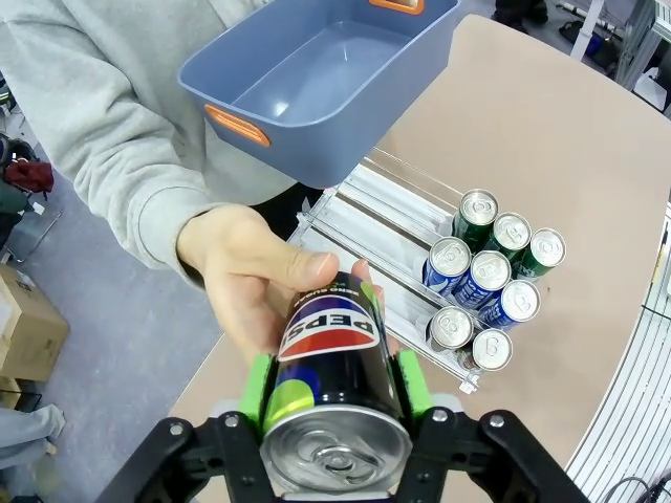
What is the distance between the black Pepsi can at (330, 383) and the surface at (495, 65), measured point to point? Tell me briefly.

Estimated: 32.3 inches.

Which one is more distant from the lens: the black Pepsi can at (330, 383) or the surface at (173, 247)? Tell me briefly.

The surface at (173, 247) sits farther back.

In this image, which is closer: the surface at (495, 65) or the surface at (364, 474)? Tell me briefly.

The surface at (364, 474) is closest.

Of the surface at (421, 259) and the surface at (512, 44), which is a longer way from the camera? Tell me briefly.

The surface at (512, 44), it's more distant.

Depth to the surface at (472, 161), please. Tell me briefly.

Close to 25.1 inches.

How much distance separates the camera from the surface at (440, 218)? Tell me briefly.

Estimated at 23.8 inches.

